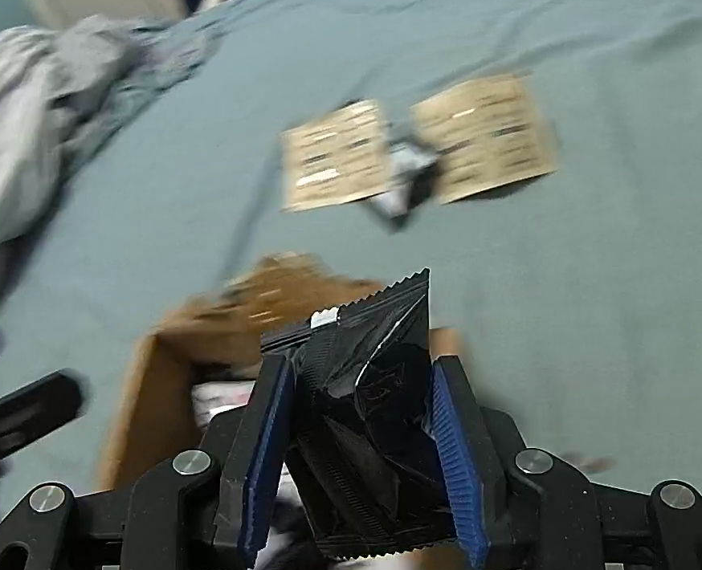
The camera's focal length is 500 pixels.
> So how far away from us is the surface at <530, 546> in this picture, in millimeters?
62
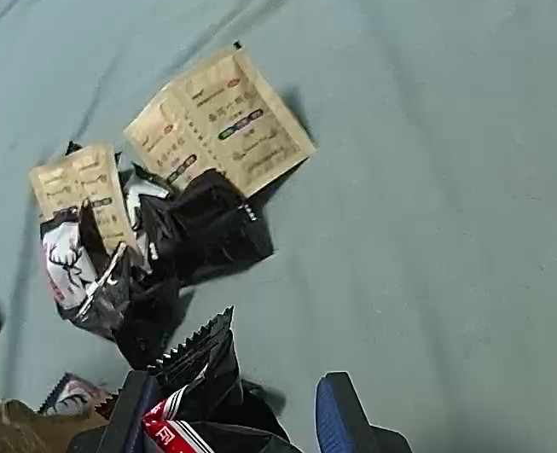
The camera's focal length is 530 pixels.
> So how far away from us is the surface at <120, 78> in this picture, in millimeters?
417
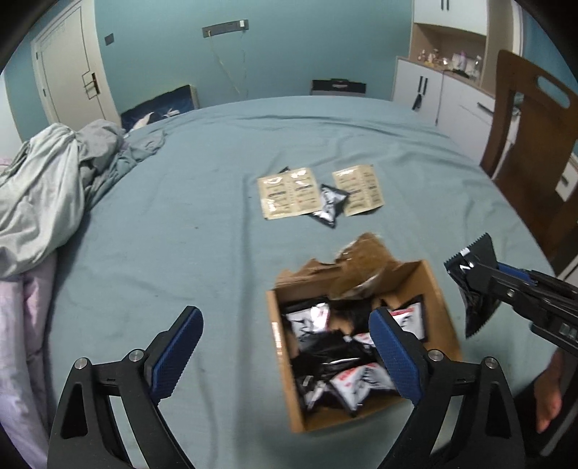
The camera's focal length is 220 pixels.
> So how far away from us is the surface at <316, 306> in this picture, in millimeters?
223
